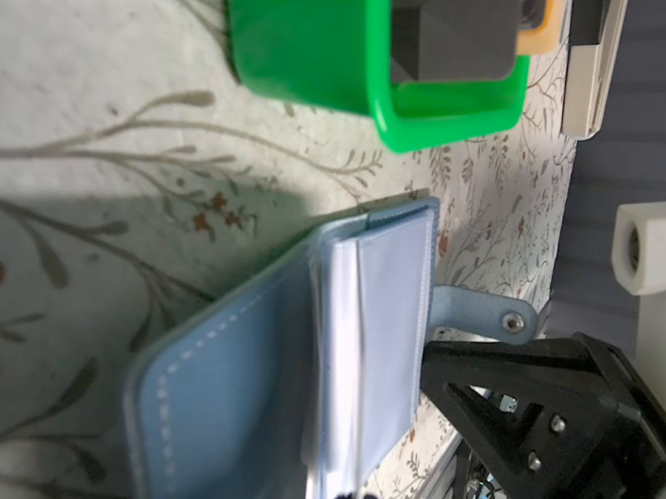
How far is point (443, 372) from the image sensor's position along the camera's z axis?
19.0cm

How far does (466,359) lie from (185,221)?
0.145 metres

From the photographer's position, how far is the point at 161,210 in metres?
0.084

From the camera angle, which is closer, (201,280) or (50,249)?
(50,249)

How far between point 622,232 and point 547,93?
0.220 meters

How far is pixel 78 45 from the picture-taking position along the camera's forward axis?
69mm

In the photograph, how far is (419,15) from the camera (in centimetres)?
8.3

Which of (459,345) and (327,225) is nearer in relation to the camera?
(327,225)

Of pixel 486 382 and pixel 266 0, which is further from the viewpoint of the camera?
pixel 486 382

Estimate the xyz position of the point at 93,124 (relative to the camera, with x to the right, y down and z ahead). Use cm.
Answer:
(-3.9, -1.9, 7.2)

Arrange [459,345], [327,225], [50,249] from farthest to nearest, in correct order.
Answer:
1. [459,345]
2. [327,225]
3. [50,249]

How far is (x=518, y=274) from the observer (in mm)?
387

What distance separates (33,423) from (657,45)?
69.2 cm

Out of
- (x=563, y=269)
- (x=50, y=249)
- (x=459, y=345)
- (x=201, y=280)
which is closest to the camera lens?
(x=50, y=249)

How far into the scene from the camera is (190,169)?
0.088 meters

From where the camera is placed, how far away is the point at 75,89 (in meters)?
0.069

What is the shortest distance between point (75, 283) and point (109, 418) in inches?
1.04

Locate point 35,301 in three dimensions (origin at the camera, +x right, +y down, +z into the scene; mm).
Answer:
(-47, 8, 68)

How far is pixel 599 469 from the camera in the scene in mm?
164

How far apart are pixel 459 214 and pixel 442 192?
0.030 metres

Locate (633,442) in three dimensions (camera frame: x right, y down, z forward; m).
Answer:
(0.123, 0.074, 0.157)

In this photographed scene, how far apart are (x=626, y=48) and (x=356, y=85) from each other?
641 mm

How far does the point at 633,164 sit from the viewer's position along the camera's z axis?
547mm
